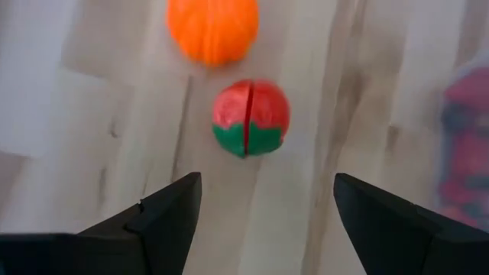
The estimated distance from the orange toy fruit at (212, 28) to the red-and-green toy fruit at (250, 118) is 5.0 cm.
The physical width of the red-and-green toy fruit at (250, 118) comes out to 4.1 cm.
